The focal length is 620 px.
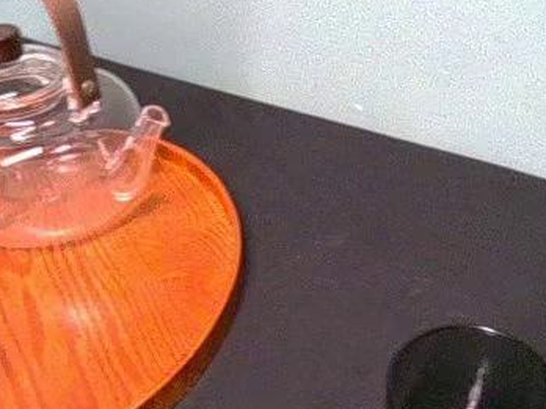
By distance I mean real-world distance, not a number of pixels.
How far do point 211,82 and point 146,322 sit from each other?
0.310 metres

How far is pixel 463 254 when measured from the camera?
0.369m

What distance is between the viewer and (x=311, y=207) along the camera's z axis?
0.420 metres

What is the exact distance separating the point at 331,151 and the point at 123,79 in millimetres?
249

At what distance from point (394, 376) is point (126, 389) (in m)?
0.139

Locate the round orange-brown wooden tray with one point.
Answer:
(85,296)

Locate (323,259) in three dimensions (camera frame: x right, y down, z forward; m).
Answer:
(0.031, 0.034, 0.375)

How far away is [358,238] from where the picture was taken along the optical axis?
0.389 metres

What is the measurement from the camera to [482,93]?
1.444ft

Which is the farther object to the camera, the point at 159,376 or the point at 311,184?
the point at 311,184

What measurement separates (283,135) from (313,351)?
23.0 cm

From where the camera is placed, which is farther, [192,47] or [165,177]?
[192,47]

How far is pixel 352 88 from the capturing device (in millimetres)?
503

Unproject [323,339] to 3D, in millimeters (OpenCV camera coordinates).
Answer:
(27, 72, 322)

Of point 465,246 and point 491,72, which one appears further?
point 491,72

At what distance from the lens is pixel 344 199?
1.391ft

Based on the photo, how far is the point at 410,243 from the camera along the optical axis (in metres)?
0.381

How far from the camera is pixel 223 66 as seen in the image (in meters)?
0.572
